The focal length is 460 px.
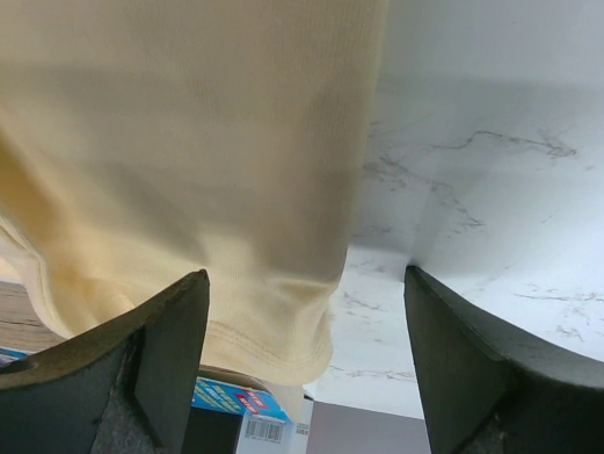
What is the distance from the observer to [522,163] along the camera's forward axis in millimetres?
98

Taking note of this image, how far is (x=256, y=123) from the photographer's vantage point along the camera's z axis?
0.101 metres

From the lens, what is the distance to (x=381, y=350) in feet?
0.706

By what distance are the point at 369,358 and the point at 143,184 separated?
14.9cm

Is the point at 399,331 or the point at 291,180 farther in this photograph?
the point at 399,331

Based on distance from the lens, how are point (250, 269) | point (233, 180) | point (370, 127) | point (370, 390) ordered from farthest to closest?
point (370, 390) > point (250, 269) > point (233, 180) > point (370, 127)

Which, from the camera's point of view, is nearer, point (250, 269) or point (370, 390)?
point (250, 269)

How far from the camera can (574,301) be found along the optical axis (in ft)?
0.471

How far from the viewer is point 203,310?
0.139m

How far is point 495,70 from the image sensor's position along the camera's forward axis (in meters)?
0.080

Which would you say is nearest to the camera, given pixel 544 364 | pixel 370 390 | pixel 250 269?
pixel 544 364

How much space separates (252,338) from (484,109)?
0.422 feet

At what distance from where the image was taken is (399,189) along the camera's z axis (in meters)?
0.114

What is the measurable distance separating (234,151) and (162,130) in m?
0.018

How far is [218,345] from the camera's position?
191 millimetres

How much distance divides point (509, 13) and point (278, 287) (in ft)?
0.361

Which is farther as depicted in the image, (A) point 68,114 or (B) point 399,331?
(B) point 399,331

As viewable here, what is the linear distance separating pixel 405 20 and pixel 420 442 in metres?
0.341

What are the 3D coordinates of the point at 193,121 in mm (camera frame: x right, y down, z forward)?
(-25, -25, 106)

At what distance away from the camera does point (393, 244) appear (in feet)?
0.446

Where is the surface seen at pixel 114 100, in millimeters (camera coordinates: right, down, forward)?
(-44, -29, 105)

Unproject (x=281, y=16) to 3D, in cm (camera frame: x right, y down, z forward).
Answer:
(-0.4, -3.7, 7.9)

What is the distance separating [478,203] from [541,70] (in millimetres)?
40
